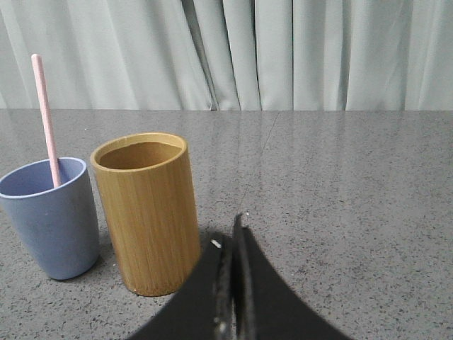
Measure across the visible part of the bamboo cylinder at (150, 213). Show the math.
Actual span: about 7.6 cm
Endpoints: (108, 225), (194, 202)
Apparent span = sqrt((194 - 108)^2 + (225 - 202)^2) = 89 px
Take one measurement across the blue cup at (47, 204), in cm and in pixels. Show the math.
Actual span: about 12.1 cm
Endpoints: (38, 162), (64, 279)
Apparent span = sqrt((64 - 38)^2 + (279 - 162)^2) = 120 px
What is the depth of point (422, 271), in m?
0.32
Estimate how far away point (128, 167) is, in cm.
33.7
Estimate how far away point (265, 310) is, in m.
0.07
